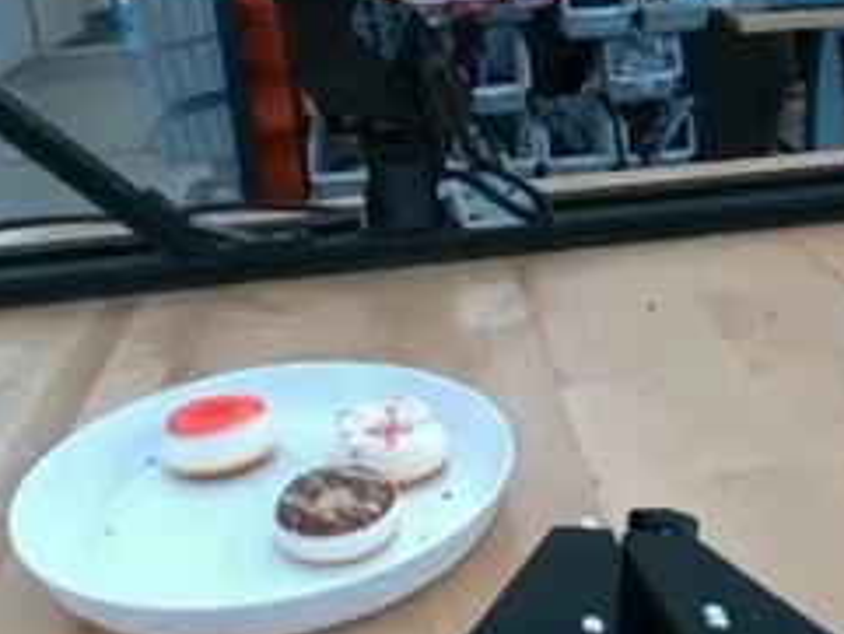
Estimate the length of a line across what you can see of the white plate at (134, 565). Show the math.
True size: about 18.8 cm
Edges: (13, 545), (513, 462)
Apparent size = sqrt((513 - 13)^2 + (545 - 462)^2) = 507 px
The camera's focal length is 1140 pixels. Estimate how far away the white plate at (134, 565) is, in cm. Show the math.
Depth = focal length * true size / apparent size = 1140 * 18.8 / 507 = 42.3 cm
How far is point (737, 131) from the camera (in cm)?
236.5
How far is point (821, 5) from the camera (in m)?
2.280
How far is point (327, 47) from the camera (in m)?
0.653
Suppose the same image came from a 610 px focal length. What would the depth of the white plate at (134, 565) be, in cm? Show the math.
Depth = focal length * true size / apparent size = 610 * 18.8 / 507 = 22.6 cm
